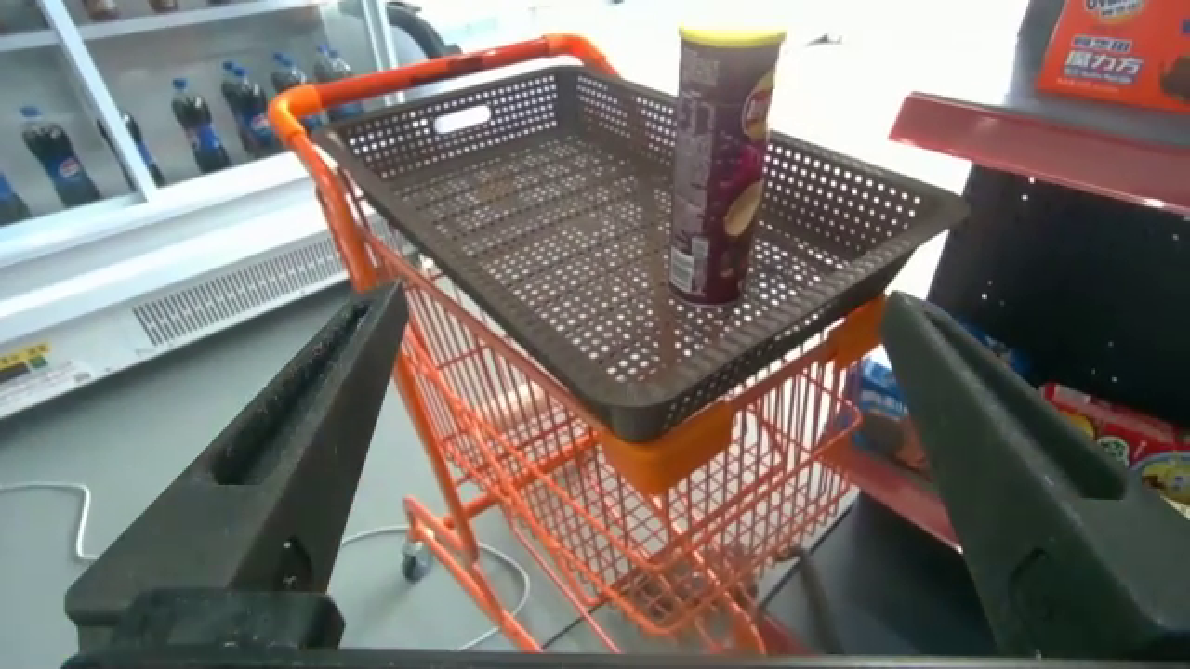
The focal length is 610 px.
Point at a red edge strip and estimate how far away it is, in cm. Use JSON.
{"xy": [1129, 170], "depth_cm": 41.4}
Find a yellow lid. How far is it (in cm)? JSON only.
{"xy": [763, 39], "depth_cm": 35.2}
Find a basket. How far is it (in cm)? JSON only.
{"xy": [547, 186], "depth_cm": 66.9}
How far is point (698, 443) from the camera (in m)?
0.380
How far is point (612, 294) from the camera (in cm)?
53.3
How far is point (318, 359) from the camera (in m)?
0.102
